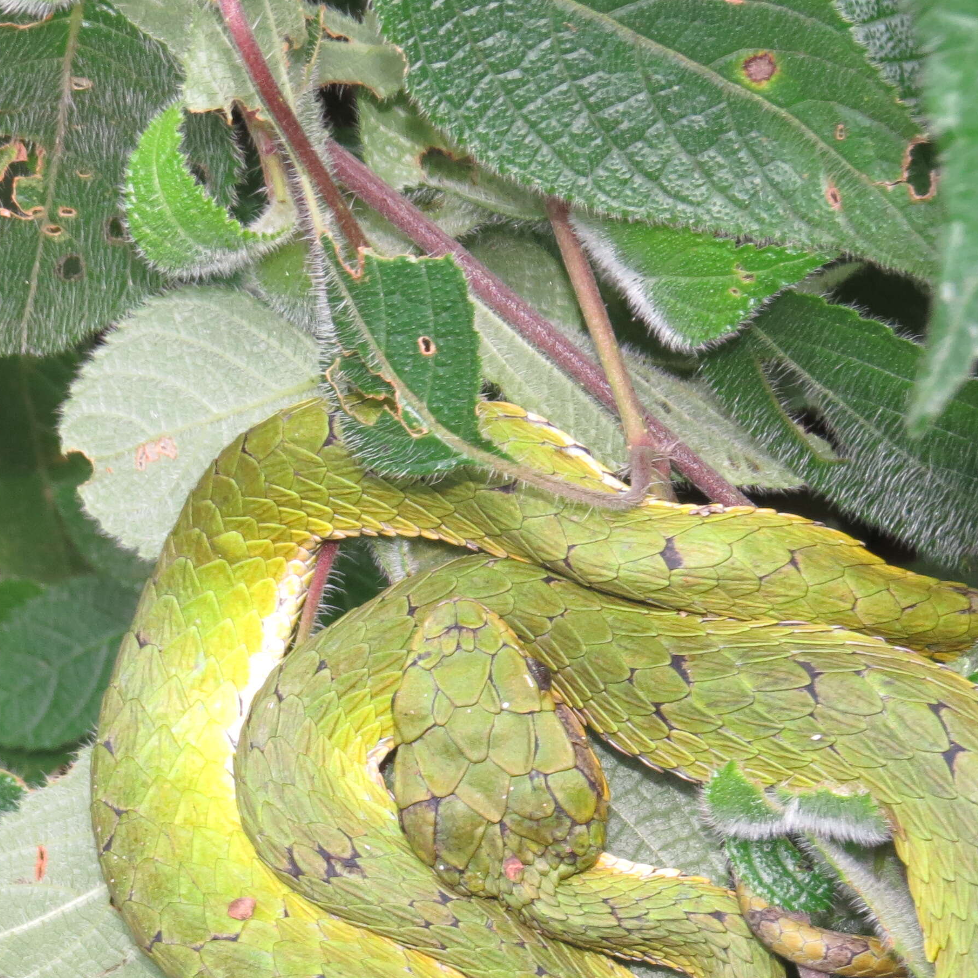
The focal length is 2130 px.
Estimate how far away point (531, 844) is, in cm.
34.9
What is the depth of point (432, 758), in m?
0.352
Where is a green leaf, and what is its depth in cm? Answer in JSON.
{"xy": [947, 466], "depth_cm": 33.6}
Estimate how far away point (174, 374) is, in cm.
36.8
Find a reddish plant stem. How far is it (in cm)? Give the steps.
Position in the image: (524, 318)
Endpoints: (328, 148), (746, 505)
Apparent size = sqrt((746 - 328)**2 + (505 - 148)**2) = 550 px
Real size ~ 8.9 cm
Depth = focal length * real size / apparent size = 2130 * 8.9 / 550 = 34.5 cm
